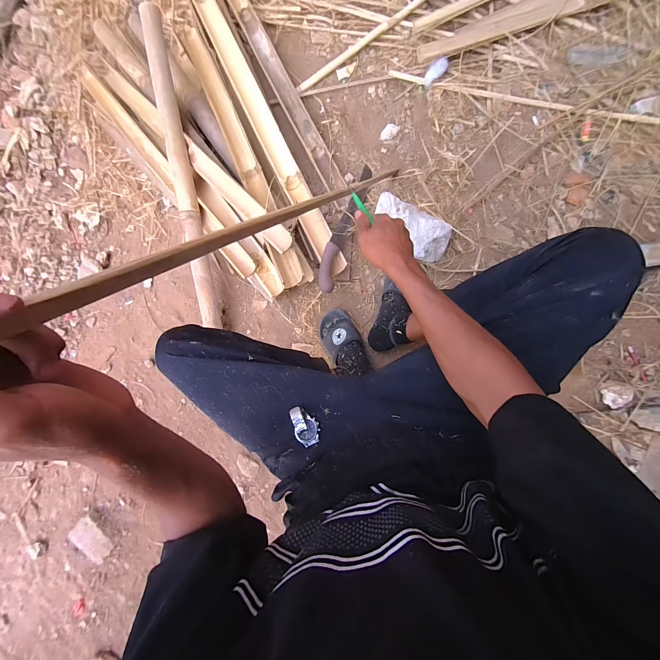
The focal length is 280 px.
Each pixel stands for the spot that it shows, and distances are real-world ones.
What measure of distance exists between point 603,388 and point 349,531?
727 millimetres

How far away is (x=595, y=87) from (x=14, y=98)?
1.91m

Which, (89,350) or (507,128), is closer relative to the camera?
(507,128)

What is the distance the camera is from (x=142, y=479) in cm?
22.1

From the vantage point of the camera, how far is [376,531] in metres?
0.28

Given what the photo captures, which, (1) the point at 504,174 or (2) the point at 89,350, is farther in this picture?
(2) the point at 89,350

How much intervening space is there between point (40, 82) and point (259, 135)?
0.99 metres

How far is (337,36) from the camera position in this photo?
0.87m

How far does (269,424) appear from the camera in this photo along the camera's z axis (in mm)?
468

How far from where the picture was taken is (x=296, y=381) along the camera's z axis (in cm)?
47.5

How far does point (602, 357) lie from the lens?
683mm

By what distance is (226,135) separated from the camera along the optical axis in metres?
0.81

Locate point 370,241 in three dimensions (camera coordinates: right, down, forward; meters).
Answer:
(0.059, -0.130, 0.415)

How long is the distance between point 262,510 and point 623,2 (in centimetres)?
163.3

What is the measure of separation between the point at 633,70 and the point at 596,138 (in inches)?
7.56

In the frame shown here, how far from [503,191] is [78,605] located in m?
1.76

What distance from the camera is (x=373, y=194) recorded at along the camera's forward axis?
80.2 cm

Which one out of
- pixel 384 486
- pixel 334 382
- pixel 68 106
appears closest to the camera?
pixel 384 486

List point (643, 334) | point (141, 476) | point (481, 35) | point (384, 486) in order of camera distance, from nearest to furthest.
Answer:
point (141, 476), point (384, 486), point (643, 334), point (481, 35)

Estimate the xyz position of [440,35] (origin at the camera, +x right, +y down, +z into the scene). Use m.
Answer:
(0.308, -0.819, 0.790)

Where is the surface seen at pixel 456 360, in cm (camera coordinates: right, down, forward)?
(14.9, 3.6, 33.4)

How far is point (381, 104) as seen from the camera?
83.9 centimetres

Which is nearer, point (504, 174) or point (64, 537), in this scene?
point (504, 174)
